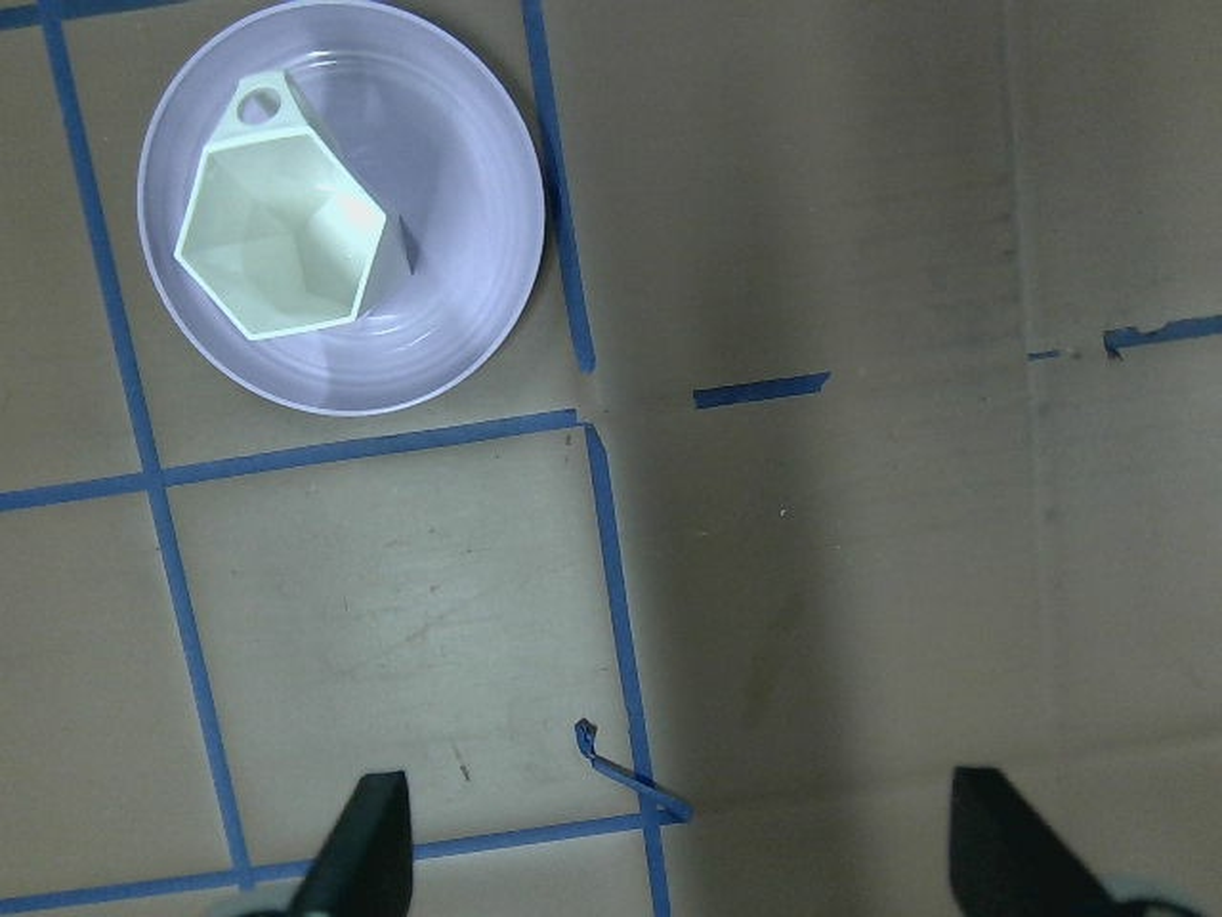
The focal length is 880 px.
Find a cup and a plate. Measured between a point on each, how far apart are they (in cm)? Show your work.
Cup: pixel (279, 237), depth ≈ 43.9 cm
Plate: pixel (459, 230), depth ≈ 45.8 cm
Difference across the image ≈ 8.6 cm
Depth difference = 45.8 − 43.9 = 1.9 cm
Total distance = √(difference across the image² + depth difference²) = √(8.6² + 1.9²) = 8.8 cm
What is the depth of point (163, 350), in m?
0.470
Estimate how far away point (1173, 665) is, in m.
0.508
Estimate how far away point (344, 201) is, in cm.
45.2
